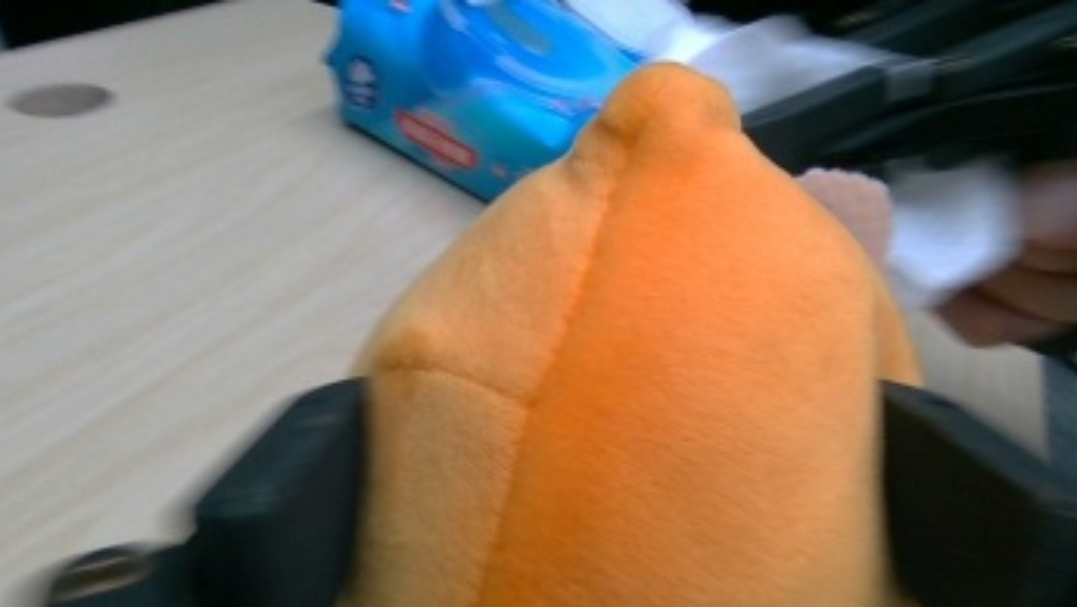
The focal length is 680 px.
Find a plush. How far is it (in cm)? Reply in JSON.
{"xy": [624, 589], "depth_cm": 7.0}
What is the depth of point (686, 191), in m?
0.08
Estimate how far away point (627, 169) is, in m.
0.09
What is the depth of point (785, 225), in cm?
8.3
